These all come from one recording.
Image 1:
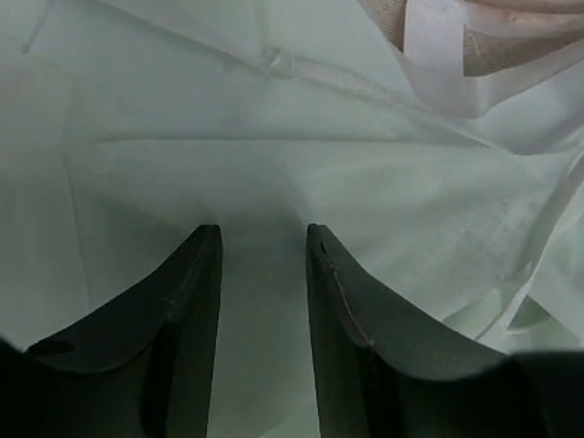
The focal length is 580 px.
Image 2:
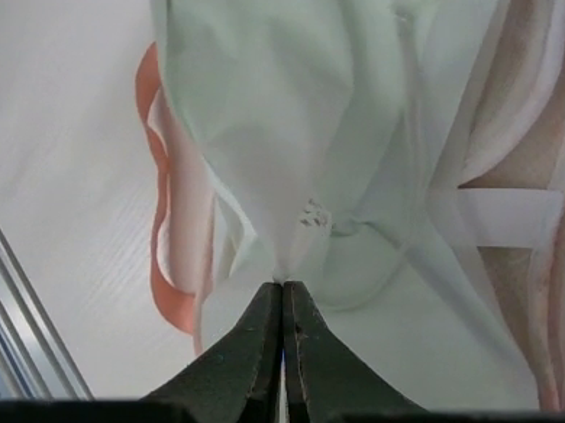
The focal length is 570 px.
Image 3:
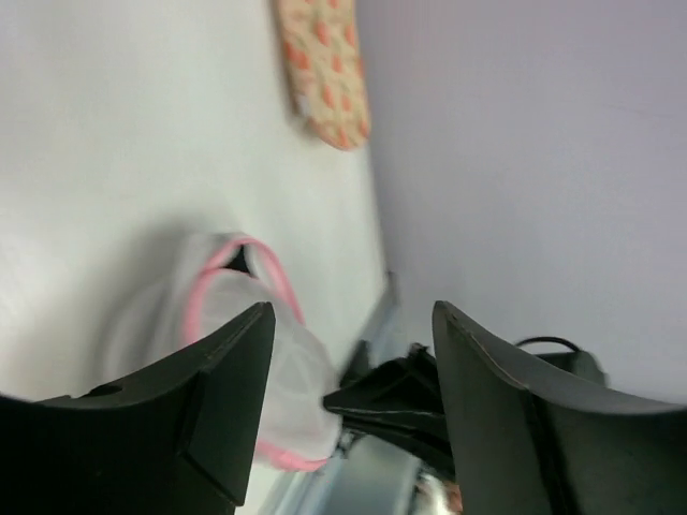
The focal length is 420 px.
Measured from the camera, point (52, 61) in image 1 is 11 cm away.
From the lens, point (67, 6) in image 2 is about 36 cm away.
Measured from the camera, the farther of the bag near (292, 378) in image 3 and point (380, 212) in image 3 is point (380, 212) in image 3.
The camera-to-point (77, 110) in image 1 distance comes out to 12 cm.
